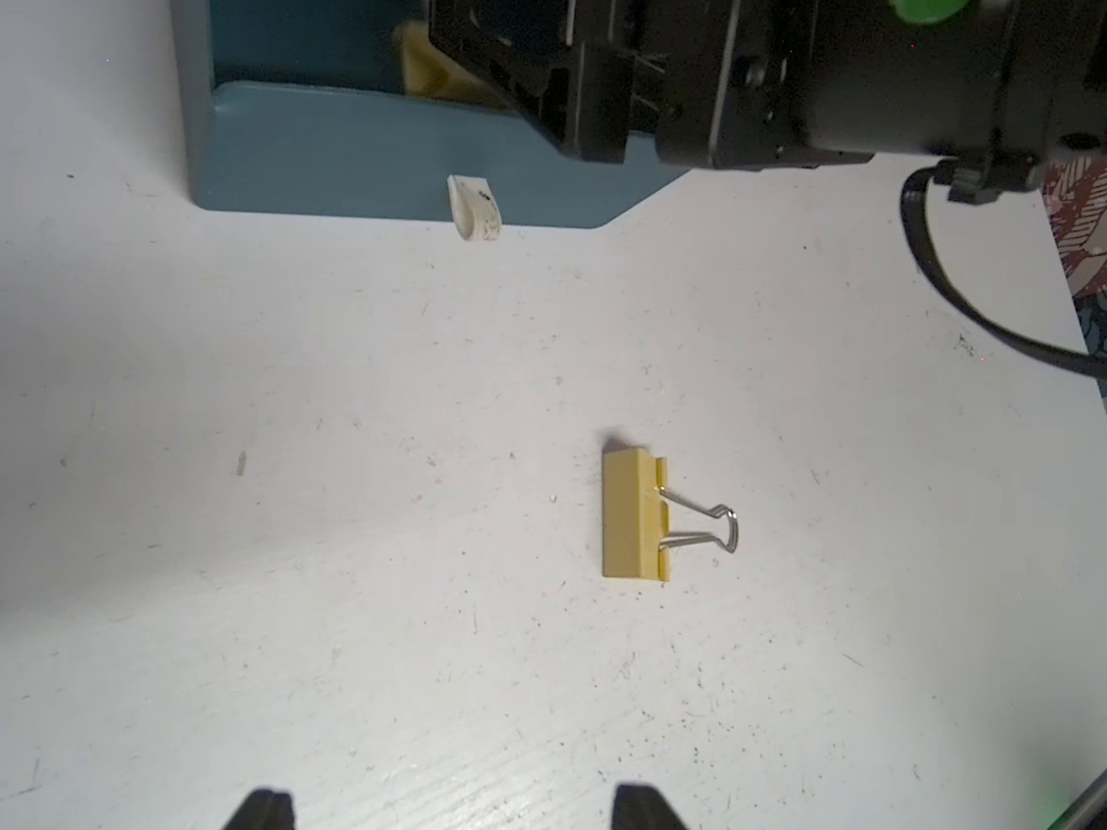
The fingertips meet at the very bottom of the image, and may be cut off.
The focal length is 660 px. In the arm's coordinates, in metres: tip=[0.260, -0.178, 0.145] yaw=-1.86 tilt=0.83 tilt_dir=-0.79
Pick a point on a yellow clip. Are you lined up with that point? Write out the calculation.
Yellow clip: at (640, 539)
Where the gripper would land if lowered vertically: (262, 700)
Offset right in the image ≈ 0.142 m
Offset up in the image ≈ 0.053 m
Image right, in the arm's axes = (cos(yaw), sin(yaw)) = (cos(-1.86), sin(-1.86)) = (-0.285, -0.958)
Image up, in the arm's axes = (-sin(yaw), cos(yaw)) = (0.958, -0.285)
Move = offset right × image right + offset up × image up = 0.142 × (-0.285, -0.958) + 0.053 × (0.958, -0.285) = (0.010, -0.151) m
Goal = tip + move = (0.260, -0.178) + (0.010, -0.151) = (0.270, -0.329) m
Length of the move = √(0.010² + (-0.151)²) = 0.151 m
Lined up (within 0.02 m)? 0.151 ≥ 0.02, so no
